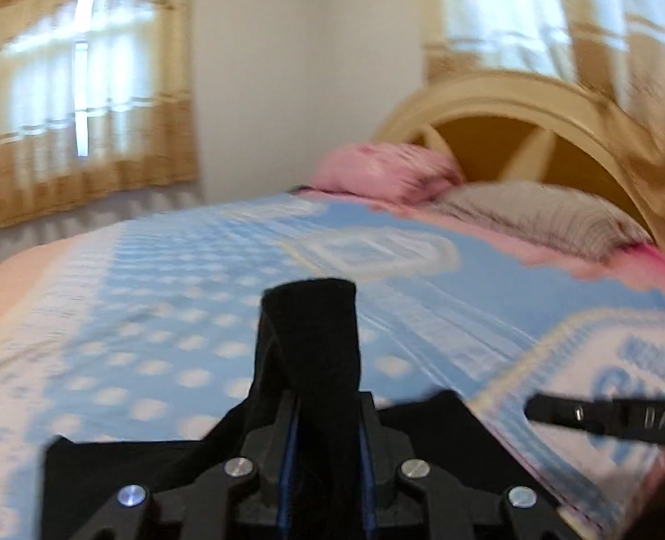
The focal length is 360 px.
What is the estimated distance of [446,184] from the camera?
125.5 cm

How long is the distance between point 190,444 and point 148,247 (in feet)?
2.363

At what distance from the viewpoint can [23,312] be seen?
45.5cm

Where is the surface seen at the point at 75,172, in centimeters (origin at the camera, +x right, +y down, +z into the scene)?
(-152.9, -63.8, 165.9)

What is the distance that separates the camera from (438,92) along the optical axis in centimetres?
134.3

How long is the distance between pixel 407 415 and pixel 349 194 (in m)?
1.209

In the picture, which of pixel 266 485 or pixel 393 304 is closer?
pixel 266 485

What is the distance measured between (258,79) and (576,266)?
7.163 ft

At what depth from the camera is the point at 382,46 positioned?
165.0 centimetres

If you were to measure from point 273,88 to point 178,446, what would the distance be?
2.356 metres

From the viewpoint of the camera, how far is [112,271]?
0.639 m

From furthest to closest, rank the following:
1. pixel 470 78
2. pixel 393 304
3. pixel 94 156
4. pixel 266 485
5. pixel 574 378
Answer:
pixel 94 156
pixel 470 78
pixel 393 304
pixel 574 378
pixel 266 485

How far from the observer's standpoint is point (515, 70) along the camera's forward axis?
39.29 inches

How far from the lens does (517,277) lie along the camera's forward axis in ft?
1.647

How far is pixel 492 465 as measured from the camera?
0.584 ft

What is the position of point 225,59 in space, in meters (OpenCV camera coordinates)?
(-0.674, -1.389, 1.925)

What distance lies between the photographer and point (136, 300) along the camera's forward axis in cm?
48.7

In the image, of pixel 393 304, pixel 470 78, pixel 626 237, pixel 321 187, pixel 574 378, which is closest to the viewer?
pixel 574 378

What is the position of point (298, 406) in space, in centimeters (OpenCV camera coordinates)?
(-1.0, 4.2, 10.2)

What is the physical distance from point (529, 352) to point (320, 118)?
91.92 inches

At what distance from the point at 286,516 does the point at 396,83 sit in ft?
6.266

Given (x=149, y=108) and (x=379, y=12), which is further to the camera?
(x=149, y=108)

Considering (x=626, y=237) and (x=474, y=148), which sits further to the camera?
(x=474, y=148)
